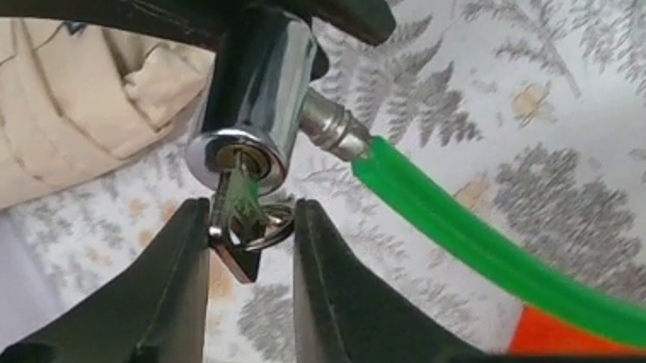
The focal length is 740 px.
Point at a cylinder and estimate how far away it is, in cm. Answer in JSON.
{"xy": [248, 120], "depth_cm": 14.4}
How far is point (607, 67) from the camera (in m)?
0.32
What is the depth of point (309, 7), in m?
0.17
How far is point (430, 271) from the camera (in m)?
0.40
